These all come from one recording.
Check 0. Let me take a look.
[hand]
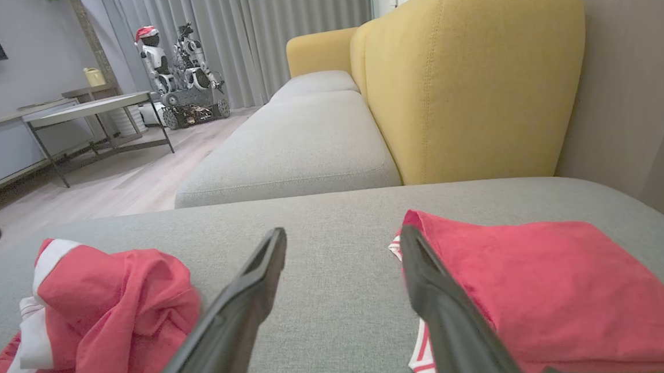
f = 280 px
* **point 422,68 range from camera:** 0.531 meters.
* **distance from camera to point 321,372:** 0.204 meters.
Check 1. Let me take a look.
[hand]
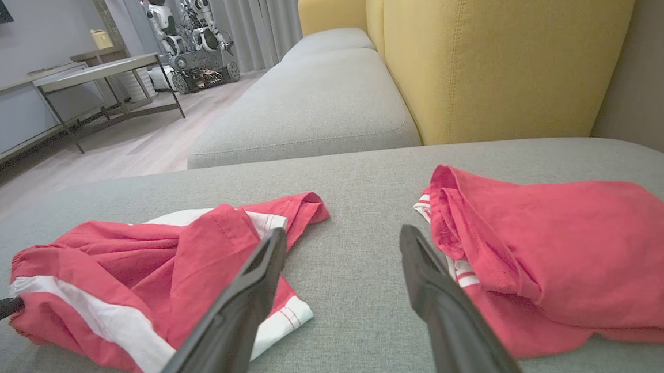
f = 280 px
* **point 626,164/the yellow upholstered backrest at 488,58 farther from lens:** The yellow upholstered backrest at 488,58.
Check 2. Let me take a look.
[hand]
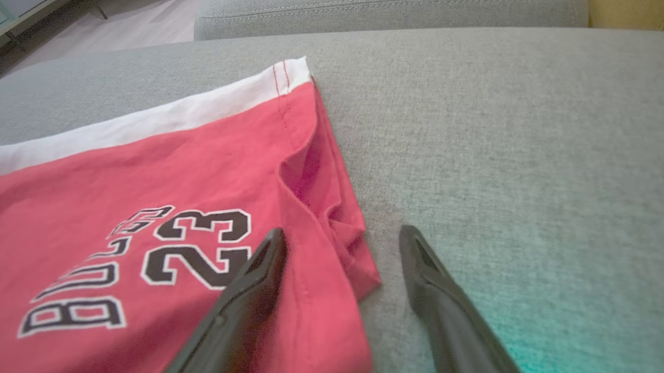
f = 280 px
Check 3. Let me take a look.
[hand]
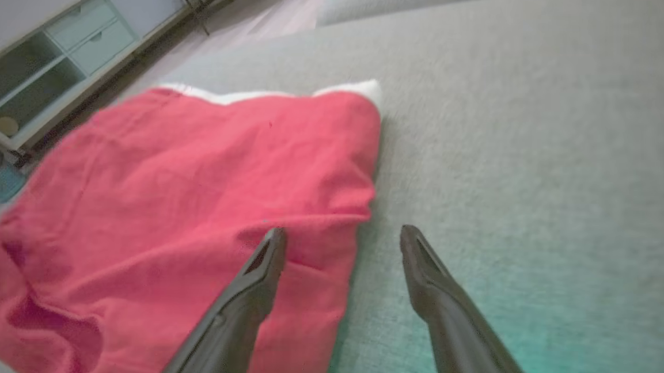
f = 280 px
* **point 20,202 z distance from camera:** 0.125 meters.
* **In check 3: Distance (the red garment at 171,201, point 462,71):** 0.188 meters.
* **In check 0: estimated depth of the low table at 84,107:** 1.866 meters.
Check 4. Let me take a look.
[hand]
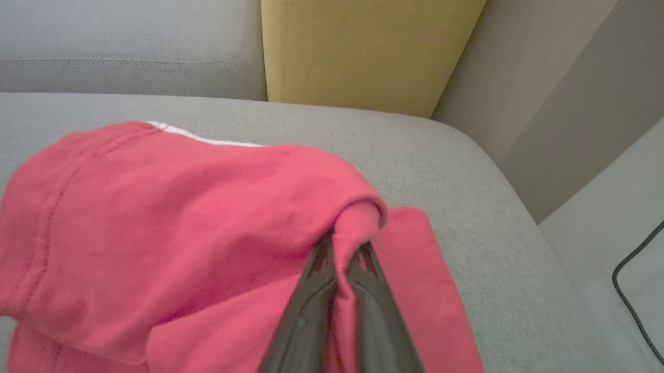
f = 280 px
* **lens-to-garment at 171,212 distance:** 0.122 meters.
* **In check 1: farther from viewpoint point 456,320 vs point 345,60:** Point 345,60.
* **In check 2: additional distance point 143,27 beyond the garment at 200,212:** 1.398 meters.
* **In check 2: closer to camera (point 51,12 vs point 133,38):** Point 133,38.
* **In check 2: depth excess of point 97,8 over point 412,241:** 1.855 meters.
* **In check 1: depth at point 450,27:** 0.487 meters.
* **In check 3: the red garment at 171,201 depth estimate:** 0.127 meters.
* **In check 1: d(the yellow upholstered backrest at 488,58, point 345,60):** 0.817 meters.
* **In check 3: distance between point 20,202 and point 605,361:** 0.237 meters.
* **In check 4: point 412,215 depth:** 0.239 meters.
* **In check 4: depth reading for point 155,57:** 0.457 meters.
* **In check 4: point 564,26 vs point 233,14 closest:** Point 564,26.
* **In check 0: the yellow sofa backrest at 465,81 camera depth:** 0.505 meters.
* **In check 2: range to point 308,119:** 0.131 meters.
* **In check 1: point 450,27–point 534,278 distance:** 0.460 meters.
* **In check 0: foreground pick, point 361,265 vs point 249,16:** Point 361,265.
